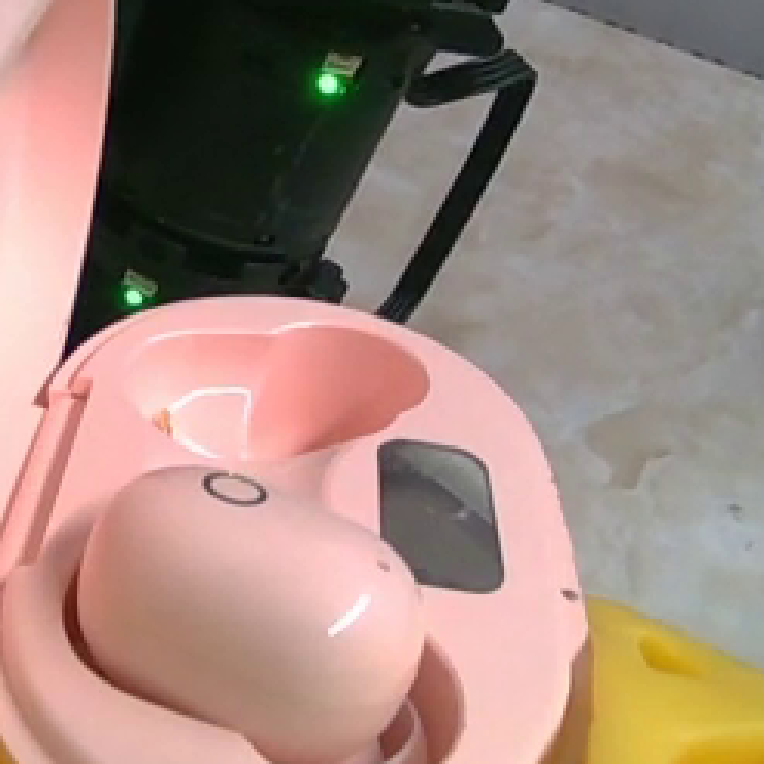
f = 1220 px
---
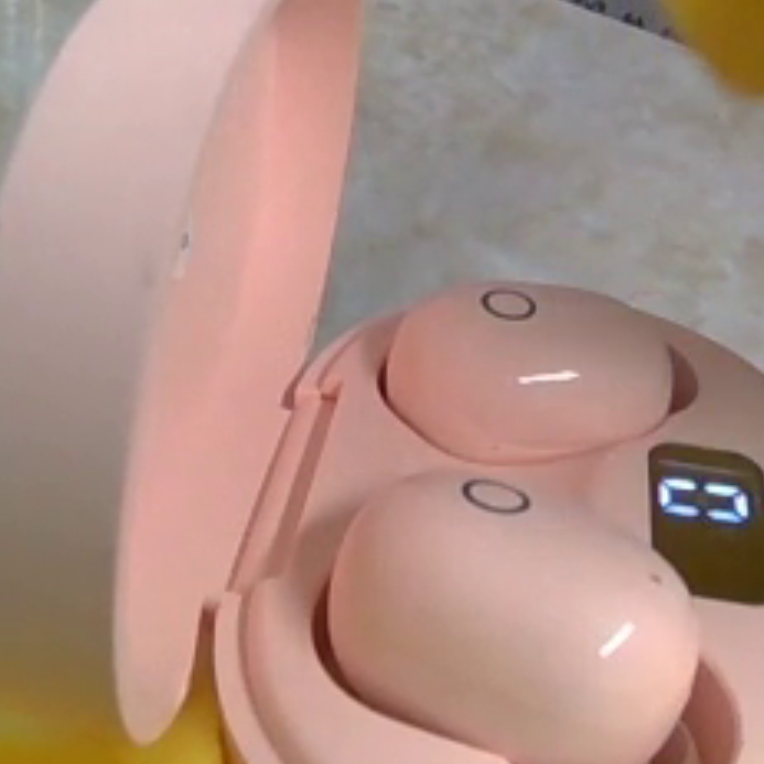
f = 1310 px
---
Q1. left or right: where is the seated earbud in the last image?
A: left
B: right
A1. B

